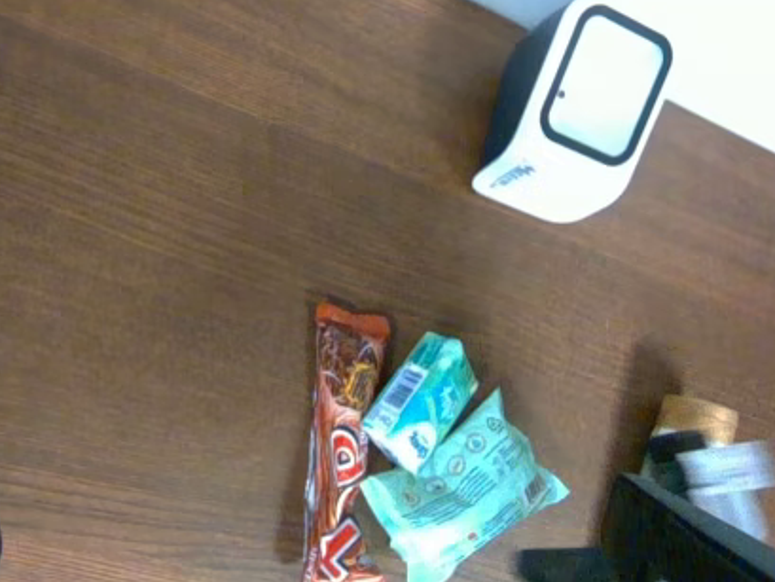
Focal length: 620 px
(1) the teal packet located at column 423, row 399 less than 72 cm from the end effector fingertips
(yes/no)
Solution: yes
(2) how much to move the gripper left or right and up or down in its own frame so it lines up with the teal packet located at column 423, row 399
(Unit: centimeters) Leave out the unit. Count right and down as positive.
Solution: (7.2, 15.1)
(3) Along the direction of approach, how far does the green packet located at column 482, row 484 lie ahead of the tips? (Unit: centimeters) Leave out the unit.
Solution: 22.1
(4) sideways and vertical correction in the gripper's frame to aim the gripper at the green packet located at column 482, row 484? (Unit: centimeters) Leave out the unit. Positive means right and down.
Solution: (11.0, 20.1)
